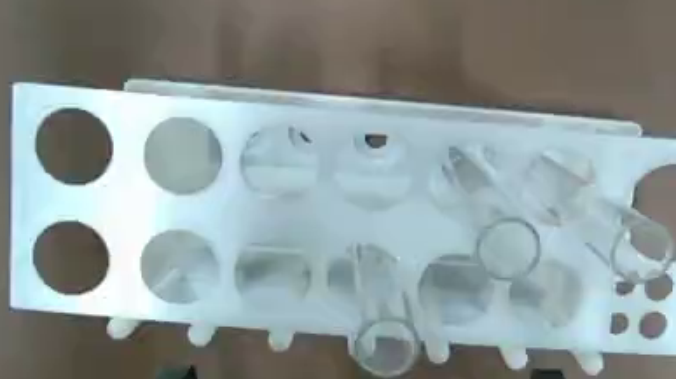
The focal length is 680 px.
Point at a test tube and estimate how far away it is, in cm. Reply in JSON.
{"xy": [627, 238], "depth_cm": 18.0}
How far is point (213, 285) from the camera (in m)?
0.21
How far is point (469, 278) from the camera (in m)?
0.21
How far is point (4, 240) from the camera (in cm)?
29.9
